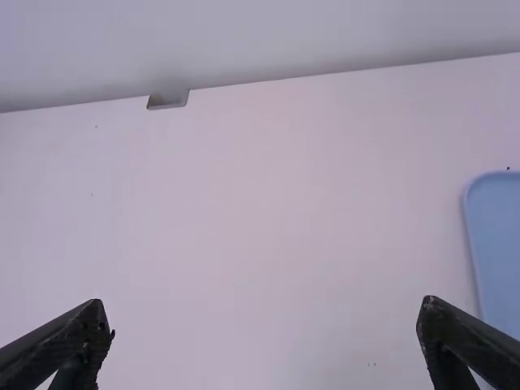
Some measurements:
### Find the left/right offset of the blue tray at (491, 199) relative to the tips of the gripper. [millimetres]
224 millimeters to the right

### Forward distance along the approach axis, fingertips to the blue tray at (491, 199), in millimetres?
208 millimeters

